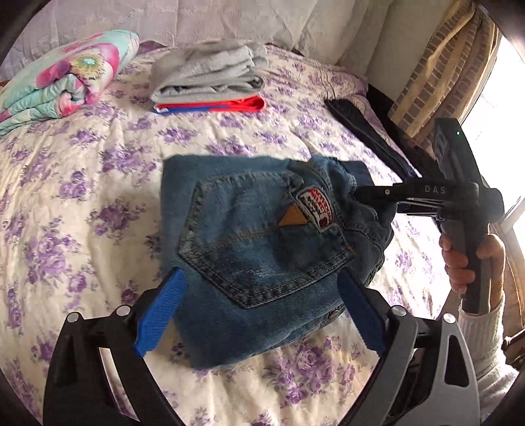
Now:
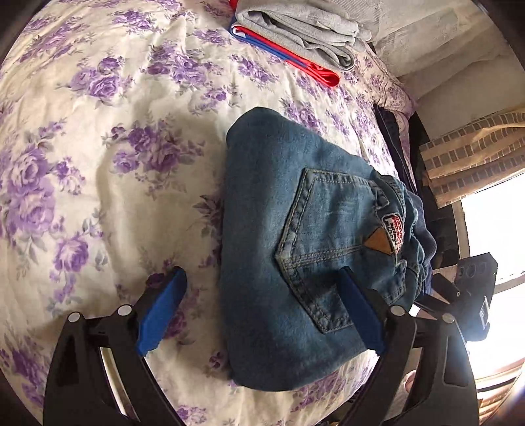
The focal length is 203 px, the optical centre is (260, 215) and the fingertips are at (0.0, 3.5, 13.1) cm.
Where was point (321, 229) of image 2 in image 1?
[220, 222]
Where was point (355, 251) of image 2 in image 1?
[269, 234]
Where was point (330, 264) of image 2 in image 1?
[232, 247]
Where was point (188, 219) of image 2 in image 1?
[140, 252]
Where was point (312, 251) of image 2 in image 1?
[211, 241]
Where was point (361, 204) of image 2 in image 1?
[266, 193]
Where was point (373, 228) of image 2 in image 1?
[286, 208]
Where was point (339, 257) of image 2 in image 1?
[242, 240]
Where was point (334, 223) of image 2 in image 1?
[234, 215]
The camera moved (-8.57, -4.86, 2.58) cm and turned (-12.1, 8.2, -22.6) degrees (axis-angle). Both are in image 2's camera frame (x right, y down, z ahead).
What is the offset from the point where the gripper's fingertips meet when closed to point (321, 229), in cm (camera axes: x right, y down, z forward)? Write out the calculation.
Match in image 1: (220, 222)
Lens distortion: small
Corrected for the turn = (220, 222) rotated by (12.1, -8.2, 22.6) degrees = (197, 156)
Shift in x = 197 - 321 = -124 px
Pixels from centre = 197 - 260 = -63 px
Depth = (focal length * move right - pixels from centre * move ahead) / shift = (203 * (-8.57) - (-63) * 2.58) / (-124) = (-1739.71 - (-162.54)) / (-124) = -1577.17 / (-124) = 12.7 cm
Right of the camera = (x - centre x) * depth / focal length = (321 - 260) * 12.7 / 203 = 3.8 cm
Down from the camera = (y - centre y) * depth / focal length = (229 - 215) * 12.7 / 203 = 0.9 cm
From the fingertips = (right, down, depth) - fingertips = (3.8, 0.9, 12.7) - (0.0, 3.5, 13.1) = (3.8, -2.6, -0.4) cm
Would the fingertips close on that exact spot? no
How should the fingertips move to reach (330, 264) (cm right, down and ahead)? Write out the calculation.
Match in image 1: (232, 247)
Lens distortion: small
Corrected for the turn = (232, 247) rotated by (12.1, -8.2, 22.6) degrees = (200, 186)
Shift in x = 200 - 330 = -130 px
Pixels from centre = 200 - 260 = -60 px
Depth = (focal length * move right - pixels from centre * move ahead) / shift = (203 * (-8.57) - (-60) * 2.58) / (-130) = (-1739.71 - (-154.8)) / (-130) = -1584.91 / (-130) = 12.2 cm
Right of the camera ≈ 4.5 cm
Down from the camera ≈ 3.1 cm
From the fingertips = (right, down, depth) - fingertips = (4.5, 3.1, 12.2) - (0.0, 3.5, 13.1) = (4.5, -0.4, -0.9) cm
Would the fingertips close on that exact spot? maybe
